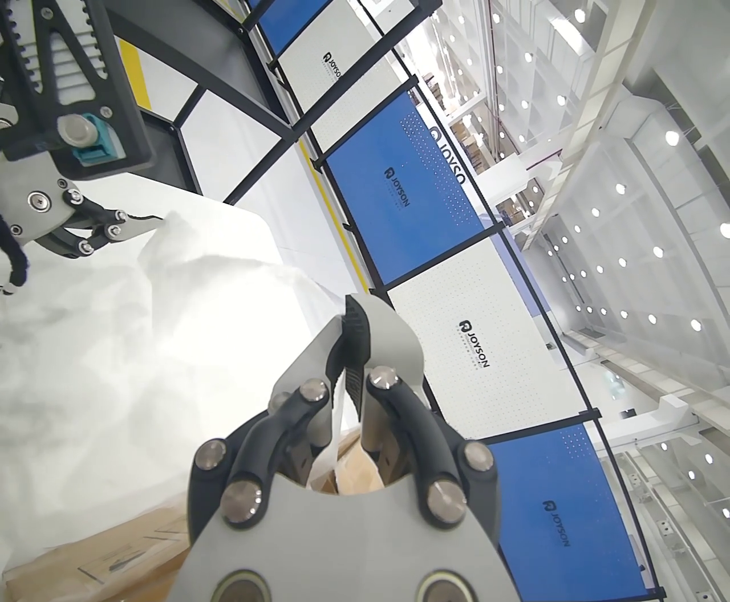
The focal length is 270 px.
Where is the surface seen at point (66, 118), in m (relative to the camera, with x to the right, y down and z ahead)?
(-0.111, -0.073, 0.101)

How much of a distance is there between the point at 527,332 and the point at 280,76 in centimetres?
343.5

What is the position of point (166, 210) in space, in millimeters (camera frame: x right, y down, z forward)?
(-270, -136, 404)

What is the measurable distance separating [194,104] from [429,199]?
181.9 centimetres

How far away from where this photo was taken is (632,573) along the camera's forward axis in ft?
5.148

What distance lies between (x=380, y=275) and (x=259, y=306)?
2029mm

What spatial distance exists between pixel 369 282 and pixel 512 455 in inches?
67.19

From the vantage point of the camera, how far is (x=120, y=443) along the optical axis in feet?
0.834

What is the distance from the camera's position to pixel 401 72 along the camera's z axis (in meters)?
2.315

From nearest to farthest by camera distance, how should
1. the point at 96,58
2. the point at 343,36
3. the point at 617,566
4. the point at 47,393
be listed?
the point at 96,58
the point at 47,393
the point at 617,566
the point at 343,36

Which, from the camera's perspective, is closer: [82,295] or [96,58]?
[96,58]

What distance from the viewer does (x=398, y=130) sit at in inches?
91.18

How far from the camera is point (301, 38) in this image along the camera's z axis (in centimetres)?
273.3

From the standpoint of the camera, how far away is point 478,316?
2086mm

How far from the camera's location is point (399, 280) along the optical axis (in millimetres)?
2361

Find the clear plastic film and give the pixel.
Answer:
(114,353)

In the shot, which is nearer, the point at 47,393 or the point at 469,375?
the point at 47,393

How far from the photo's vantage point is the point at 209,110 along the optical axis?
162.7cm
